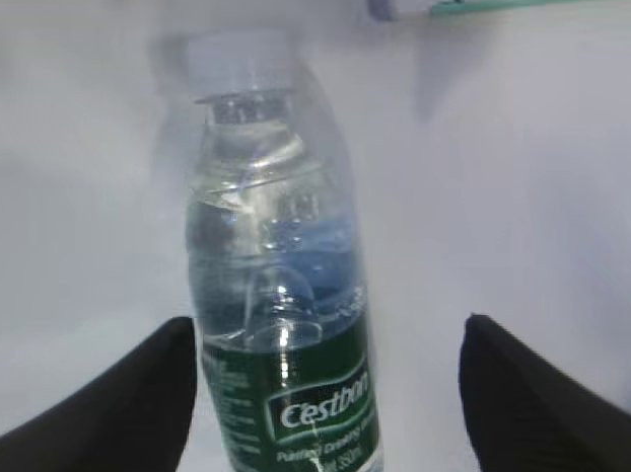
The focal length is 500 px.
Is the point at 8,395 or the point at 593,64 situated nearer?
the point at 593,64

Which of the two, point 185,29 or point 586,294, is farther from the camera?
point 586,294

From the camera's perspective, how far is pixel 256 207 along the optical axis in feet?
0.51

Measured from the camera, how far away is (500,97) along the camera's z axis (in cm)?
19.2

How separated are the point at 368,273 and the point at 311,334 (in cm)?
6.0

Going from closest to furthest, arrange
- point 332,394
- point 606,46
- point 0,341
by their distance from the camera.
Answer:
point 332,394, point 606,46, point 0,341

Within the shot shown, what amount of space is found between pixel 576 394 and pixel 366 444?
11.1 cm

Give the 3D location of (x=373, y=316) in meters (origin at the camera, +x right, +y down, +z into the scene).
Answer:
(0.026, 0.035, 0.220)

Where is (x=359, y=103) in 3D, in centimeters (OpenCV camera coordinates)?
(1.7, -5.1, 19.0)

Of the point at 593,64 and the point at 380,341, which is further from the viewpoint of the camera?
the point at 380,341

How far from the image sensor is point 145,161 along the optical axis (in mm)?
194

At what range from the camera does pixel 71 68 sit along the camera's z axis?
0.596 feet

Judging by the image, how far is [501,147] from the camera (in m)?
0.20

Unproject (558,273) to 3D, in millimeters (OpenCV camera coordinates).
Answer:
(105, 16, 217)

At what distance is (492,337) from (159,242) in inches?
5.61

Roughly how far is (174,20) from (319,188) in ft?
0.26

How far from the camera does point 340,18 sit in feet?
0.59

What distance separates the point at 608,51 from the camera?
188 millimetres

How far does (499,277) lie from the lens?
0.22m

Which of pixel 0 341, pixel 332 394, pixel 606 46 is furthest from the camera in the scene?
pixel 0 341

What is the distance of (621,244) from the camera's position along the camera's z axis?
21.4cm

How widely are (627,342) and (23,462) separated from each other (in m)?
0.24

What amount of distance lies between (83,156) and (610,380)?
0.822 ft
